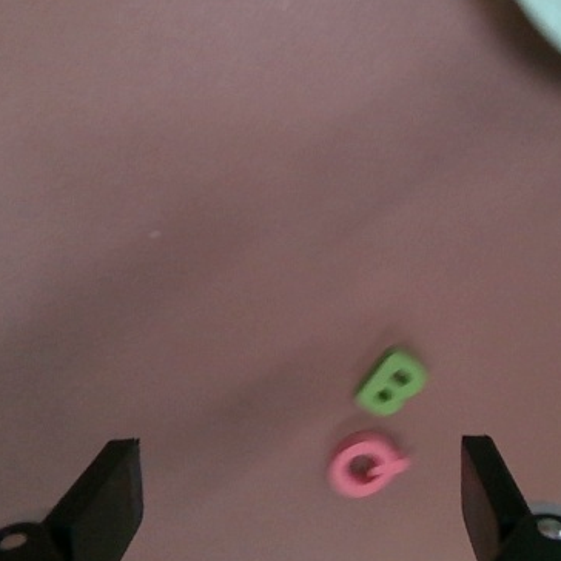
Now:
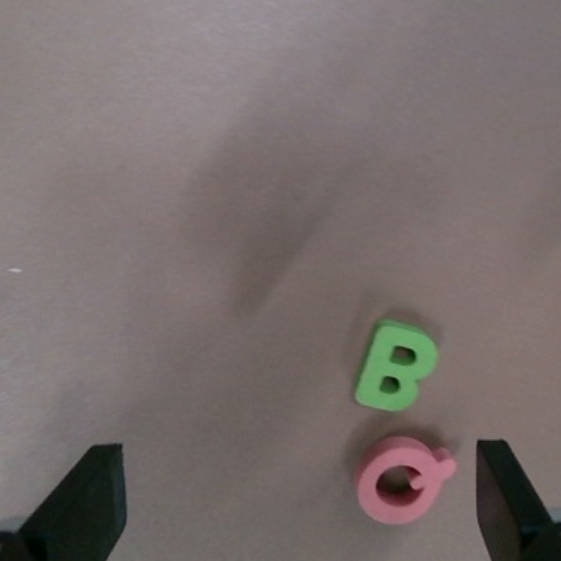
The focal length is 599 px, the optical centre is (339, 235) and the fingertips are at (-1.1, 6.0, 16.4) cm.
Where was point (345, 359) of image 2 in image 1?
[352, 372]
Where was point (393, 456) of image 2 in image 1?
[364, 447]
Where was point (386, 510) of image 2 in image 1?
[346, 487]
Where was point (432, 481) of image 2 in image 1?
[389, 470]
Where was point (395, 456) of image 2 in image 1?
[365, 448]
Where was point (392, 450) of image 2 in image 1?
[364, 443]
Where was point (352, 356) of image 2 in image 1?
[358, 371]
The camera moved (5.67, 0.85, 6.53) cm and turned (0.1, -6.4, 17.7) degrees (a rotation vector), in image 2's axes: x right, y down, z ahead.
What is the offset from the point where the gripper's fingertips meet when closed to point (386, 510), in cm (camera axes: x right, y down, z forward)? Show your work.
Match in image 1: (346, 487)
Lens distortion: small
With the camera's turn undone = (346, 487) rotated by (-0.1, 6.4, -17.7) degrees = (490, 467)
Parallax in x = 490 − 386 = 104 px
Pixels from centre = 490 − 339 = 151 px
Depth = (focal length × move right − pixels from centre × move ahead) / parallax = (599 × 5.67 − 151 × 6.53) / 104 = (3396.33 − 986.03) / 104 = 2410.3 / 104 = 23.2 cm
Right of the camera ≈ 1.8 cm
Down from the camera ≈ 10.8 cm
From the fingertips = (right, down, depth) − fingertips = (1.8, 10.8, 23.2) − (-1.1, 6.0, 16.4) = (2.9, 4.8, 6.8) cm
Between the fingers? no
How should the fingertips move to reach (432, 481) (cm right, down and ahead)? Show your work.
Match in image 1: (389, 470)
Lens distortion: small
With the camera's turn undone = (389, 470) rotated by (-0.1, 6.4, -17.7) degrees = (528, 439)
Parallax in x = 528 − 432 = 96 px
Pixels from centre = 528 − 339 = 189 px
Depth = (focal length × move right − pixels from centre × move ahead) / parallax = (599 × 5.67 − 189 × 6.53) / 96 = (3396.33 − 1234.17) / 96 = 2162.16 / 96 = 22.5 cm
Right of the camera = (x − centre x) × depth / focal length = (432 − 339) × 22.5 / 599 = 3.5 cm
Down from the camera = (y − centre y) × depth / focal length = (481 − 235) × 22.5 / 599 = 9.2 cm
From the fingertips = (right, down, depth) − fingertips = (3.5, 9.2, 22.5) − (-1.1, 6.0, 16.4) = (4.6, 3.2, 6.1) cm
Between the fingers? no
